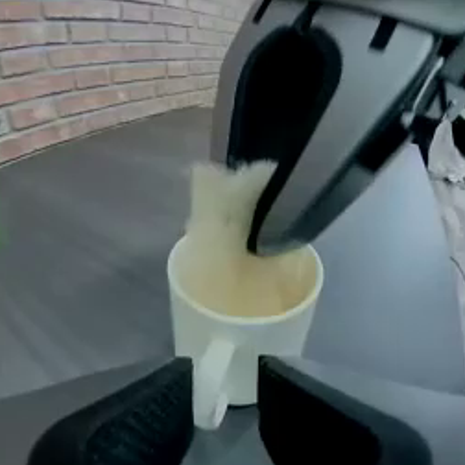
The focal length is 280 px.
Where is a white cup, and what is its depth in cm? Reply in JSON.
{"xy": [224, 345], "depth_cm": 12.9}
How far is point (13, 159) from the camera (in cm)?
56.0
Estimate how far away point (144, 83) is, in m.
0.85
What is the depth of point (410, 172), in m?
0.55
